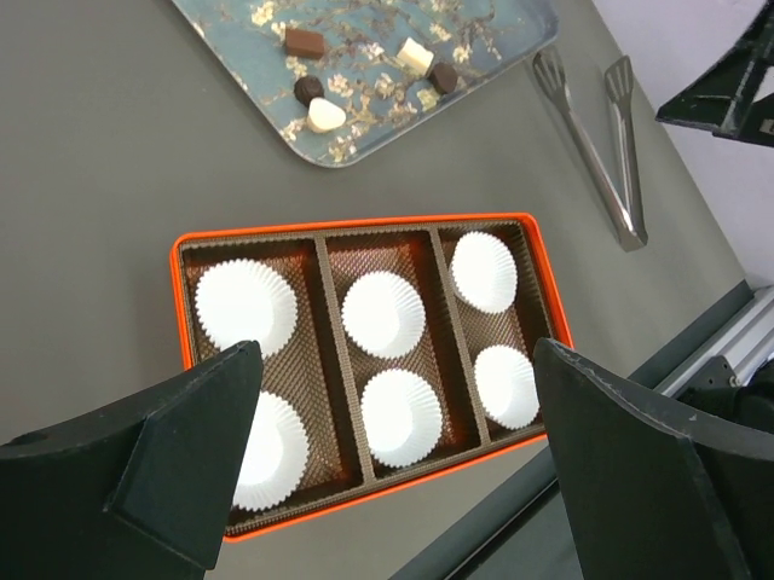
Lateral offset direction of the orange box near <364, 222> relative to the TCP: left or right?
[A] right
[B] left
[B]

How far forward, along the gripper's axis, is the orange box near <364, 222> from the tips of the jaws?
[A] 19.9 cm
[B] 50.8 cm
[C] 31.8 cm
[A]

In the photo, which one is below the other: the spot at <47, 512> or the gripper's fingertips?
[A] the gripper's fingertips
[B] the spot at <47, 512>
[B]

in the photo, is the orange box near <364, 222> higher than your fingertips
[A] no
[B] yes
[B]

